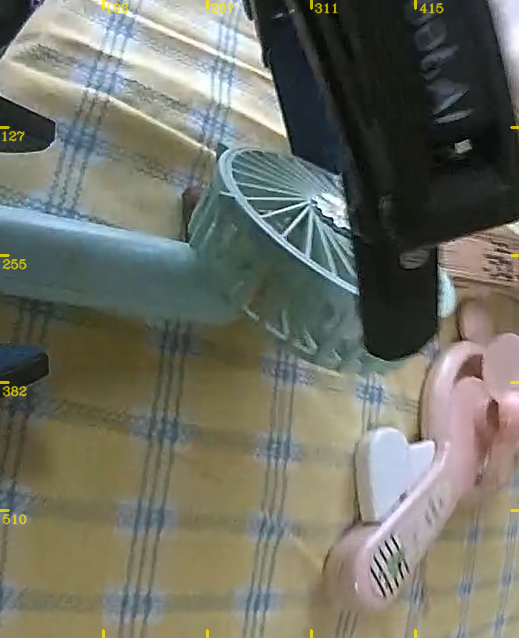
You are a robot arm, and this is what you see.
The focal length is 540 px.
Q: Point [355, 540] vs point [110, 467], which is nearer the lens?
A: point [110, 467]
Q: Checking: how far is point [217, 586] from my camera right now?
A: 168 mm
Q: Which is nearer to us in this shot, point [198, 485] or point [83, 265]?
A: point [83, 265]
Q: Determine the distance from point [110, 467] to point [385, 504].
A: 111 mm
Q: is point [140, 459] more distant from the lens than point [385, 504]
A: no
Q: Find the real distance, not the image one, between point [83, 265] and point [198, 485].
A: 82 mm
